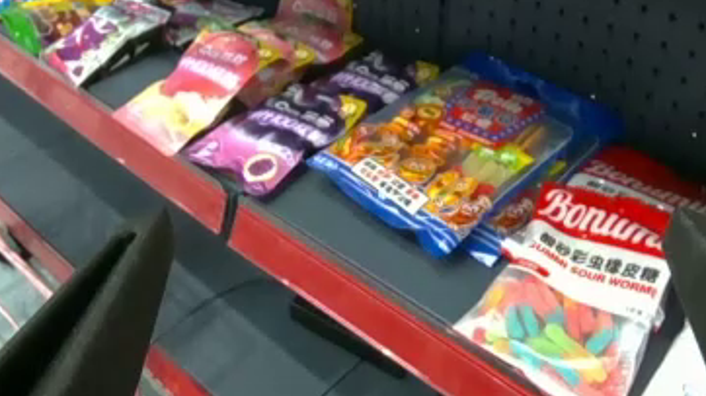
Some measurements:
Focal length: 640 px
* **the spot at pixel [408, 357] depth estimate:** 47.1 centimetres
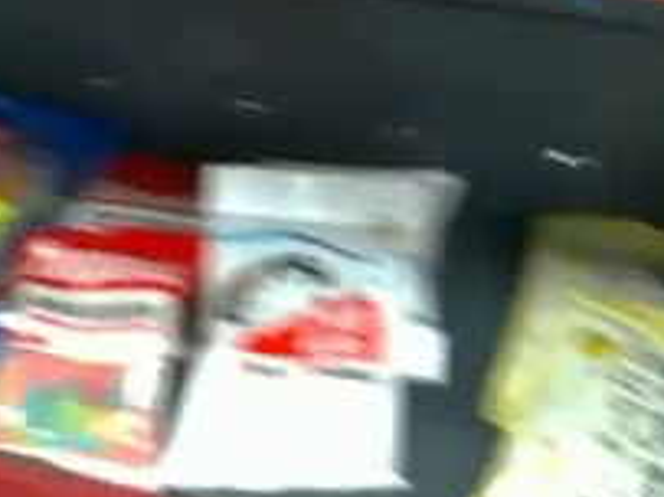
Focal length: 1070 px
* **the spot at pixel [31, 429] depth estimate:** 63.4 centimetres
